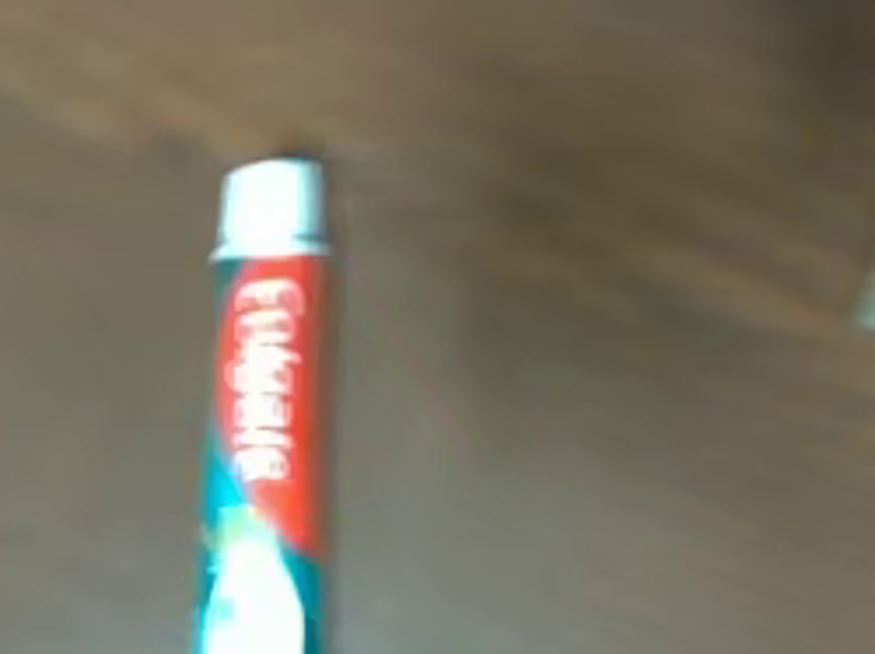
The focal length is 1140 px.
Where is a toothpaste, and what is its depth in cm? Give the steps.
Pixel: (257, 652)
Opposite edges: (206, 459), (322, 460)
Apparent span = sqrt((322 - 206)**2 + (460 - 459)**2) = 116 px
True span ~ 2.8 cm
Distance = focal length * true span / apparent span = 1140 * 2.8 / 116 = 27.5 cm
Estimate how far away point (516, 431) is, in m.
0.281
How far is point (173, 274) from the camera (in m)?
0.294
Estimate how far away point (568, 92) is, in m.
0.287
